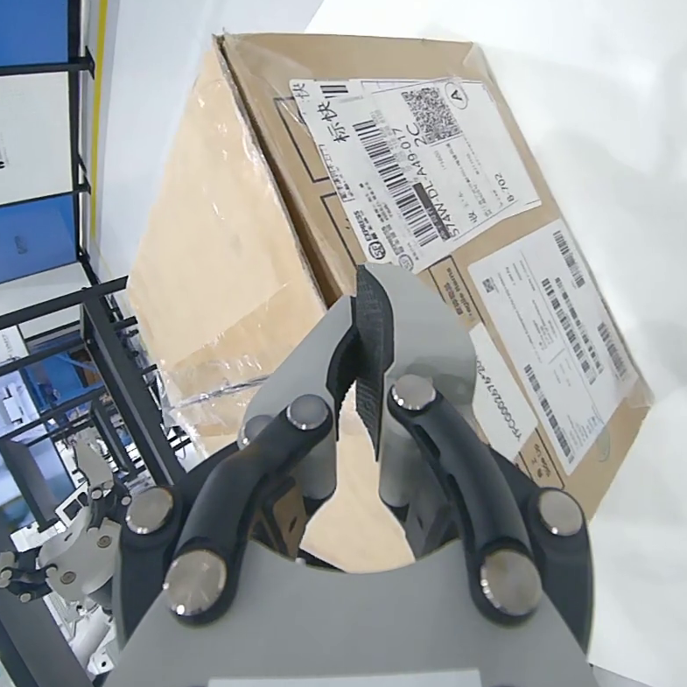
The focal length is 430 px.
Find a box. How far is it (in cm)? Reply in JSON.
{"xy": [318, 154], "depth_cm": 15.3}
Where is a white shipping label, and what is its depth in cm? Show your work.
Pixel: (558, 333)
Edges: (513, 242), (604, 426)
Size in the image = √((604 - 513)² + (426 - 242)²) = 205 px
True size ≈ 10.0 cm
Depth = focal length × true size / size in the image = 430 × 10.0 / 205 = 21.0 cm
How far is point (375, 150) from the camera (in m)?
0.168
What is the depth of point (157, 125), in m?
2.066
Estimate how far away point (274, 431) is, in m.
0.082
